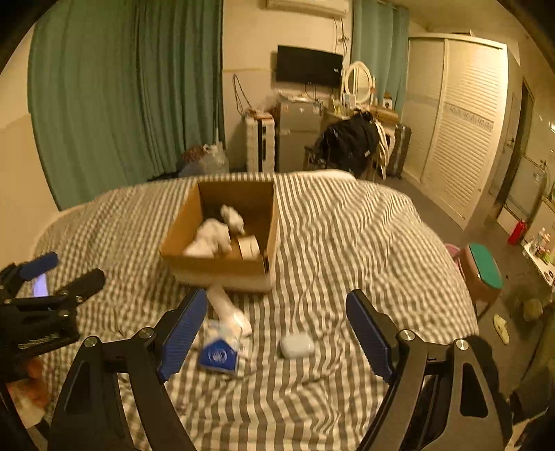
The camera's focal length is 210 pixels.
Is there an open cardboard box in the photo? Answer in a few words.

Yes, there is.

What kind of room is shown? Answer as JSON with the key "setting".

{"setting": "bedroom"}

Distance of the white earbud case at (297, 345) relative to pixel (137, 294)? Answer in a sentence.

In the real scene, pixel (137, 294) and the white earbud case at (297, 345) are separated by 32.5 cm, point to point.

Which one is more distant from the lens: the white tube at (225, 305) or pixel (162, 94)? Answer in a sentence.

Of the white tube at (225, 305) and pixel (162, 94), the more remote from the camera is pixel (162, 94).

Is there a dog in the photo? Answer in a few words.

No, there isn't.

